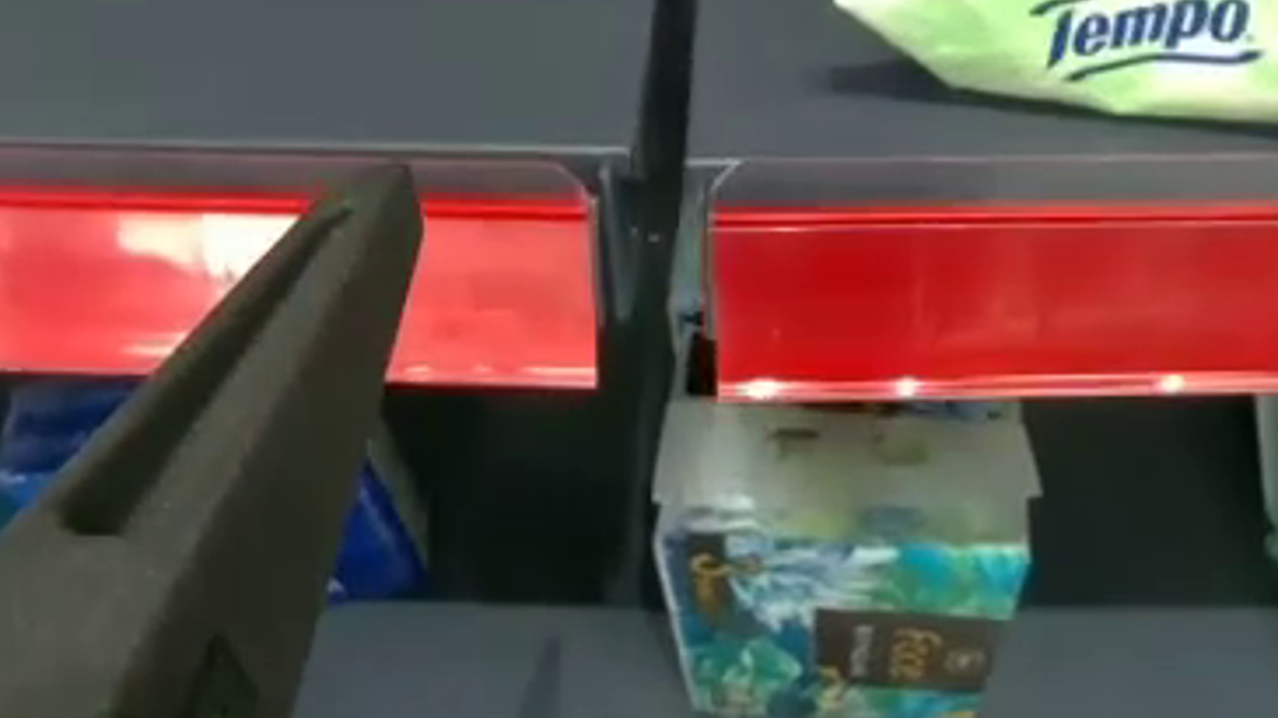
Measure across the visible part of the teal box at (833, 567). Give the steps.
Real size: about 13.4 cm
Opposite edges: (660, 567), (1027, 567)
Size in the image = 1027 - 660 = 367 px
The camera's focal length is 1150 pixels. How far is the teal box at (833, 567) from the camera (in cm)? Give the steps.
Depth = focal length * real size / size in the image = 1150 * 13.4 / 367 = 42.0 cm
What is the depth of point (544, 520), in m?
0.625
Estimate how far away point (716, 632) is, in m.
0.473
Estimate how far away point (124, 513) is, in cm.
8.1
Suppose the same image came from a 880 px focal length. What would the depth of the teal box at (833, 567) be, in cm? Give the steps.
Depth = focal length * real size / size in the image = 880 * 13.4 / 367 = 32.1 cm
